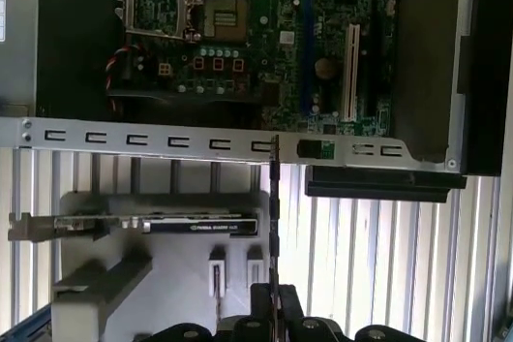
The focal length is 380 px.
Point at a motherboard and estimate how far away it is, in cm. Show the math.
Pixel: (268, 32)
Edges: (123, 20), (394, 39)
Span in pixels = √((394 − 123)² + (39 − 20)²) = 272 px
Actual span ≈ 24.5 cm
Distance = focal length × actual span ÷ span in pixels = 380 × 24.5 ÷ 272 = 34.2 cm
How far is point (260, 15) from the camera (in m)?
0.353
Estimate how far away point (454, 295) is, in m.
0.381
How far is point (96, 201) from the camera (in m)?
0.372
